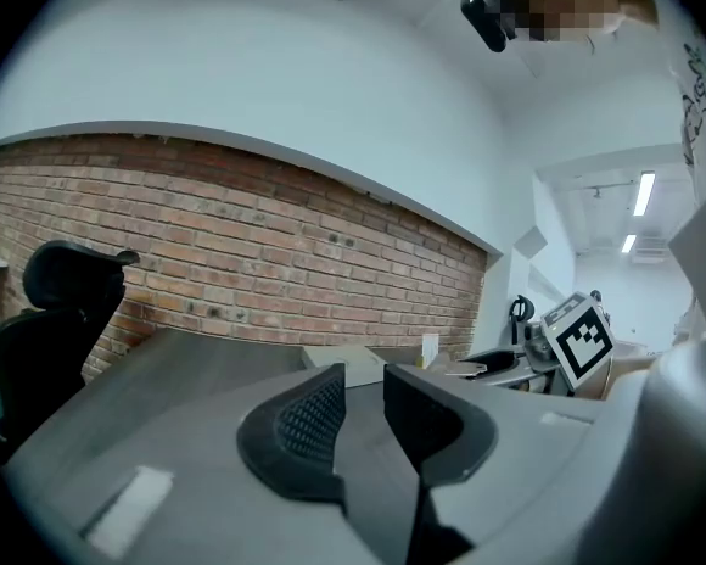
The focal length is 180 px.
Input: what depth is the point at (283, 406) at
1: 6.6 cm
2: 11.1 cm
3: 18.5 cm
4: 30.9 cm
Output: 1
Input: Depth to the point at (311, 207), please.
1: 66.5 cm
2: 111.9 cm
Output: 1
Input: Depth of the point at (513, 238) from the viewer?
1: 47.0 cm
2: 96.0 cm
Output: 2
